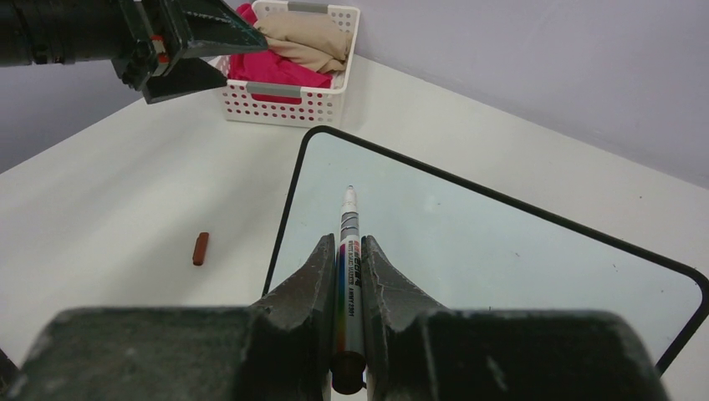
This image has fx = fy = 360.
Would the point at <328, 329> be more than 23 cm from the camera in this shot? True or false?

false

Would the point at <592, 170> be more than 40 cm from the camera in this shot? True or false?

true

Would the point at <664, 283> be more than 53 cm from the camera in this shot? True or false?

false

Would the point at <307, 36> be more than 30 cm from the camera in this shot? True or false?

true

